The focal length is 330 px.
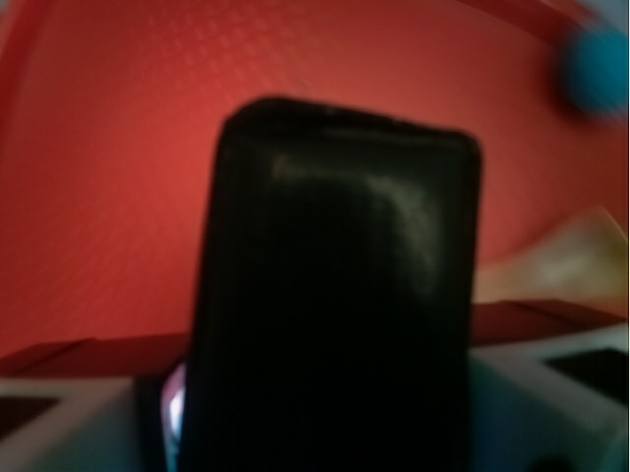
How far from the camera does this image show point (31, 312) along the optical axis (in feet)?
0.476

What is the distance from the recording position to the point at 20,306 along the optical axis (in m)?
0.145

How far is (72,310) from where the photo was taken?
145 millimetres

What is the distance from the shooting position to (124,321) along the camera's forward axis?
14.5 cm

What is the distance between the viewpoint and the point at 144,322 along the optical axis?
14.6 cm

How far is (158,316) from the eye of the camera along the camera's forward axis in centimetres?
14.6

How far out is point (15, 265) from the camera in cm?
14.4
